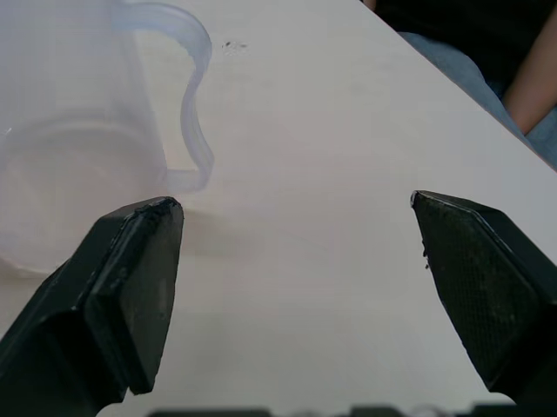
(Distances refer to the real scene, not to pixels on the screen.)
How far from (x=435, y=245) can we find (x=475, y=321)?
22mm

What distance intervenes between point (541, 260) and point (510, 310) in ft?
0.036

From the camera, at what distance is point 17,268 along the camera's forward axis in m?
0.143

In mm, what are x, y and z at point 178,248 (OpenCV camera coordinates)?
(-28, 12, 95)

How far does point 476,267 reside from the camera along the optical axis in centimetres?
7.1

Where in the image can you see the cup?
(70, 174)

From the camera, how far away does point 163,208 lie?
85 mm

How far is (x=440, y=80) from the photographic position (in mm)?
312

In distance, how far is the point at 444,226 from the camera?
8.3cm

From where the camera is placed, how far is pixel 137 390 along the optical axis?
0.068 meters

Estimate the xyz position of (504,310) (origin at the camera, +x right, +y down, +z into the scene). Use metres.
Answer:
(0.042, 0.020, 0.063)

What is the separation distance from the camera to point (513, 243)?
2.56 inches

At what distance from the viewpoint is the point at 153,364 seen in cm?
7.0
